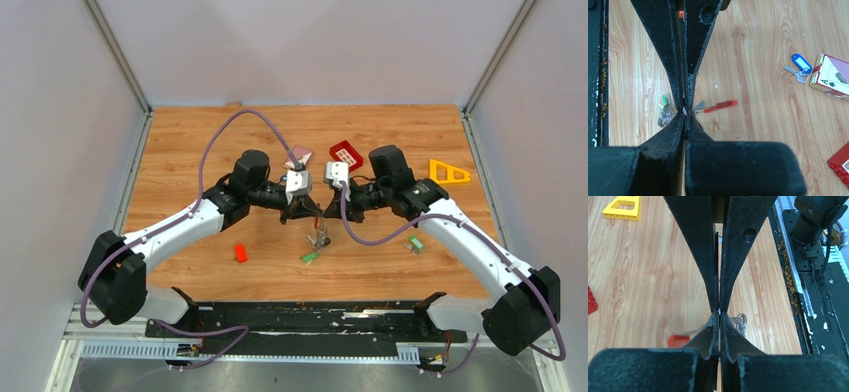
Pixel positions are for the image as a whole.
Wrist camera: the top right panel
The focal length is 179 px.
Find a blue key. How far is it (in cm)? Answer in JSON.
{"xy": [800, 65], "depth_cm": 35.7}
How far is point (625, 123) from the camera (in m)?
0.337
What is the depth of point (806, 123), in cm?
34.0
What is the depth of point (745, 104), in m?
0.346
